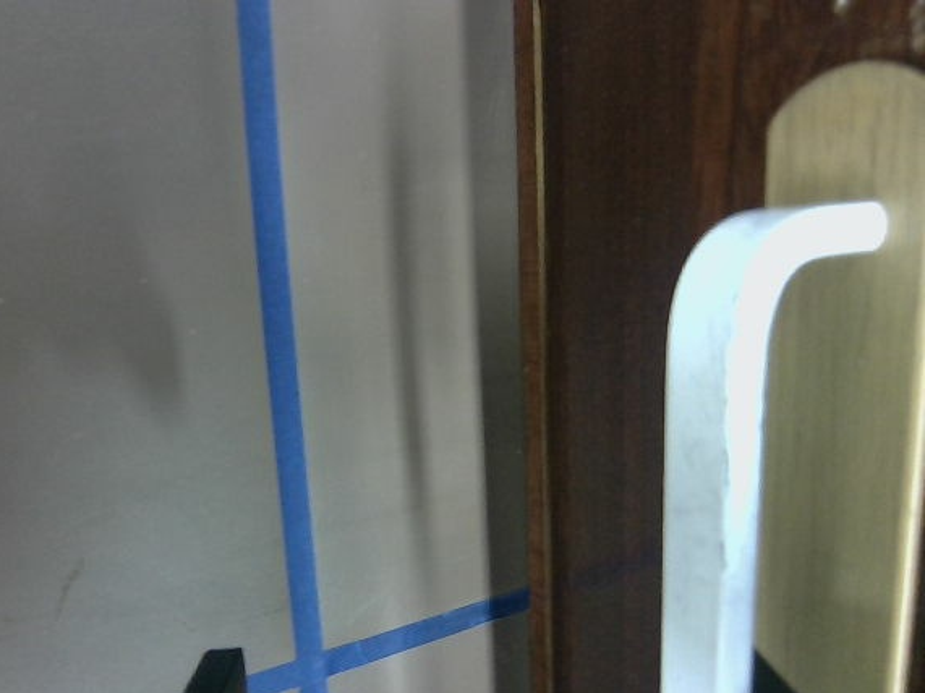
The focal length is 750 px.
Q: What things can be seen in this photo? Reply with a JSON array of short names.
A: ["whitish handle", "brass-coloured backing plate", "dark brown wooden panel", "blue lines", "grey surface", "black gripper tips"]
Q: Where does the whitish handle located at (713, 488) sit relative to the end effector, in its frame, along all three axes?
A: right 1.4 inches, up 1.8 inches, back 1.3 inches
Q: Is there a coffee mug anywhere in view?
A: No, there is no coffee mug in view.
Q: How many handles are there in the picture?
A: There is one handle.
